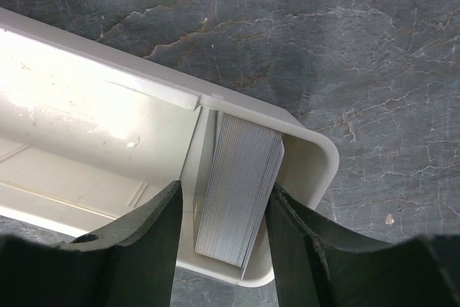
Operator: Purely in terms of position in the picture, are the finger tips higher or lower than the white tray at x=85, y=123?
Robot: lower
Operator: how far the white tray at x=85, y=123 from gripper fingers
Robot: 4.2in
